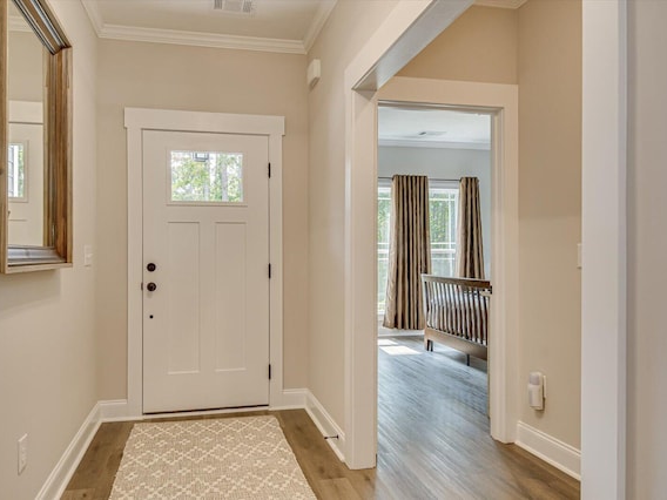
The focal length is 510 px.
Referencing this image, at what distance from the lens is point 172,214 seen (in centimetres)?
358

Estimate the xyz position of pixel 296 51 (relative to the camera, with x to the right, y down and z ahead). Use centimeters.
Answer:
(-28, -150, 382)

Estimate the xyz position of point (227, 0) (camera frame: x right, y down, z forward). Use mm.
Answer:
(-659, -1545, 3116)

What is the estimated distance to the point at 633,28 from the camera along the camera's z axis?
39.5 inches

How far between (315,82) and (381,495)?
8.75 feet

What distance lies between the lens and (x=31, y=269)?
1.83m

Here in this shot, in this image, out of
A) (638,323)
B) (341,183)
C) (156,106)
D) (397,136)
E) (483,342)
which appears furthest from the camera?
(397,136)

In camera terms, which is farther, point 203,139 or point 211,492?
point 203,139

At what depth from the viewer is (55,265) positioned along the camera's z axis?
7.13 ft

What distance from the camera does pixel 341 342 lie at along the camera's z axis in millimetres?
2920

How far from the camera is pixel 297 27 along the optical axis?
3.54 meters

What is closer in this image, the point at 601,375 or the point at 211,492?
the point at 601,375

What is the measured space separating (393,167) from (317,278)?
166 inches

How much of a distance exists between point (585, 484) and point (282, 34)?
3.41m

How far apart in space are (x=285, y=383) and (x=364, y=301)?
1425mm

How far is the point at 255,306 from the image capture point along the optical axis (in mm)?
3735

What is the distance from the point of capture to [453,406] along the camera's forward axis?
3.83 metres

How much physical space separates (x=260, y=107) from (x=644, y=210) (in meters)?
3.17

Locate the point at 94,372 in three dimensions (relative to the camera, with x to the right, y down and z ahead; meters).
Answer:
(-1.59, 0.82, 3.33)

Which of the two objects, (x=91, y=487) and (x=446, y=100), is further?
(x=446, y=100)

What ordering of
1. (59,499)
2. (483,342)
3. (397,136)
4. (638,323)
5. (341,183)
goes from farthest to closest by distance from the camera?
(397,136) > (483,342) > (341,183) > (59,499) > (638,323)

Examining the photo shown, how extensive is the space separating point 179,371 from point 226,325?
1.50 ft

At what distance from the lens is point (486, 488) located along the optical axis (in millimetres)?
2489
